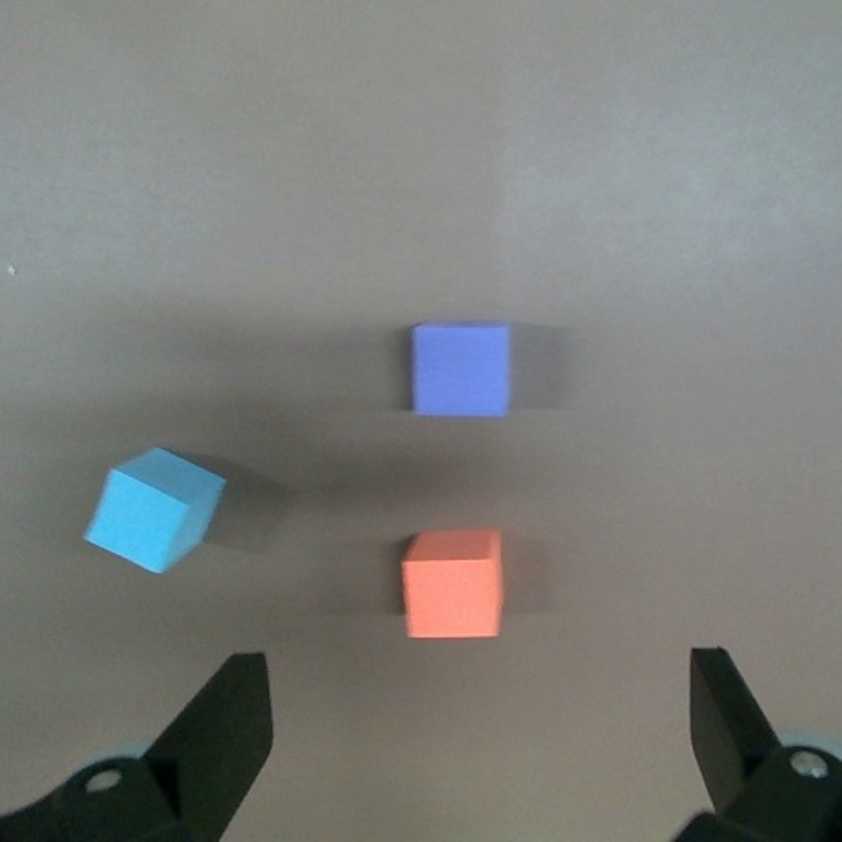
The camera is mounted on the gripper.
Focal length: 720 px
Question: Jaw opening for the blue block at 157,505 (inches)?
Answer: ~3.1 inches.

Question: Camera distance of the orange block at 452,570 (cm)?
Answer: ~51.1 centimeters.

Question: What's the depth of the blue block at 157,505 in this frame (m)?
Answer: ~0.501 meters.

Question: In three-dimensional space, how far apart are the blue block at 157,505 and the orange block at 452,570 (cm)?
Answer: ~21.3 centimeters.

